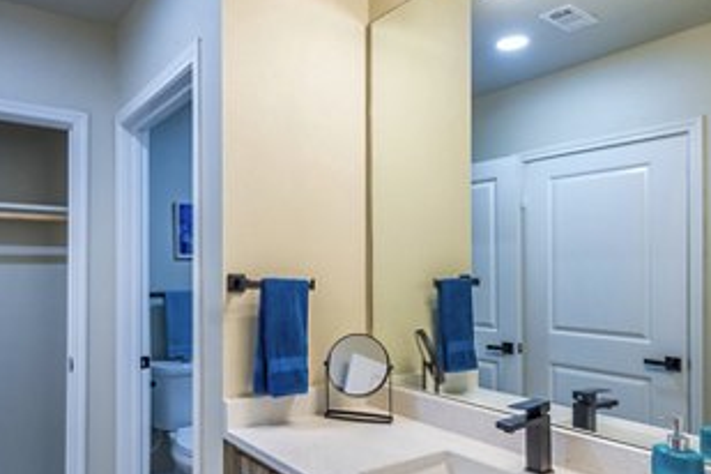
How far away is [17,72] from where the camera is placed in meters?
2.32

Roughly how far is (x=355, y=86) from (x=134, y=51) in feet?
3.37

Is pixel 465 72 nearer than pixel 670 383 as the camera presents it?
No

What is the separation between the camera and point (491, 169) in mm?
1796

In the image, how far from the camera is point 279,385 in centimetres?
161

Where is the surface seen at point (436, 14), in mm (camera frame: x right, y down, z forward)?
(244, -698, 1910)

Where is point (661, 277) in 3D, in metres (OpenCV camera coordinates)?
(0.72, 0.10, 1.42)

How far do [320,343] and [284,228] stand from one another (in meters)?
0.39

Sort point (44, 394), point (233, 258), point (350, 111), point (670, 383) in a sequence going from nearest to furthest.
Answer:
point (670, 383) → point (233, 258) → point (350, 111) → point (44, 394)

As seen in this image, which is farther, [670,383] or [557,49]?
[557,49]

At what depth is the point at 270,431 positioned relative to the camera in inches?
61.9

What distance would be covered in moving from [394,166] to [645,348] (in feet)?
3.05

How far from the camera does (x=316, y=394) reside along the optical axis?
177 cm

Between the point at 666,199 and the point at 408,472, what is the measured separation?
35.4 inches

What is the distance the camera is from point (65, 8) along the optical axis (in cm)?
239

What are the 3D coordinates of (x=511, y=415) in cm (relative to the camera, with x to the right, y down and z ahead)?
(38, 45, 142)

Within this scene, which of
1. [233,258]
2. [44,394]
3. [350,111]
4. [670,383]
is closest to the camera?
[670,383]

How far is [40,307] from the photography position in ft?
9.42

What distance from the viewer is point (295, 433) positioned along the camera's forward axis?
1.55 metres

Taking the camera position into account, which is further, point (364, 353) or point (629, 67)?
point (364, 353)

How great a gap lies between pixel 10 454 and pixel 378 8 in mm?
2770

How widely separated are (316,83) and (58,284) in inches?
77.3

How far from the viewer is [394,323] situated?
1.91 meters
